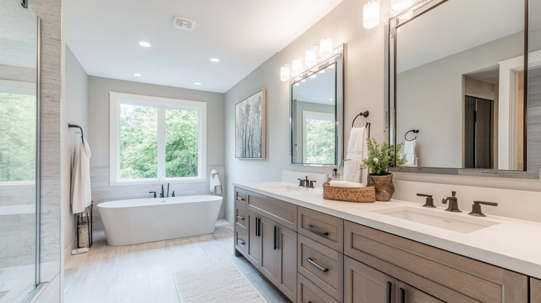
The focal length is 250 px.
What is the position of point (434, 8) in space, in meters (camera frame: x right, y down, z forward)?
(0.98, -0.86, 1.52)

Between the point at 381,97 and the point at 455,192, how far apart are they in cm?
78

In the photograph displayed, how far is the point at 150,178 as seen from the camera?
4.63m

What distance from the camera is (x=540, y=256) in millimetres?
726

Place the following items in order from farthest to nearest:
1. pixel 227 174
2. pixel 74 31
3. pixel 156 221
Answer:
pixel 227 174 → pixel 156 221 → pixel 74 31

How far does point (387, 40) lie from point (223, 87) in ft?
11.4

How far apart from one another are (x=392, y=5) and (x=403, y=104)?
642 mm

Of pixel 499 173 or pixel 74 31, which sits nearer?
pixel 499 173

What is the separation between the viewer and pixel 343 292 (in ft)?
4.48

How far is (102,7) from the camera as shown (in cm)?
222

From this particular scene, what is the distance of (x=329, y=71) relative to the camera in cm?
233

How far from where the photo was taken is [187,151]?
4961 mm

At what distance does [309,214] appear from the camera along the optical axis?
1.67 metres

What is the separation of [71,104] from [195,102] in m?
2.04

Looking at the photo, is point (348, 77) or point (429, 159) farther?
point (348, 77)

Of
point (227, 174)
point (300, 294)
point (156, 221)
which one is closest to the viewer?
point (300, 294)

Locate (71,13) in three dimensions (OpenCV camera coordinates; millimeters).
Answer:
(-1819, -1260, 2322)

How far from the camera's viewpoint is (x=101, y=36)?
277 centimetres

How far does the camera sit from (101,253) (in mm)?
3238

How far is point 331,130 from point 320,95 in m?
0.37

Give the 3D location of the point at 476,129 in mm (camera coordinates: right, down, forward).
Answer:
(1054, -112, 1302)

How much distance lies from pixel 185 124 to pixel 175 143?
16.2 inches

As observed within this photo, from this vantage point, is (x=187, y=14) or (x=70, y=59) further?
(x=70, y=59)
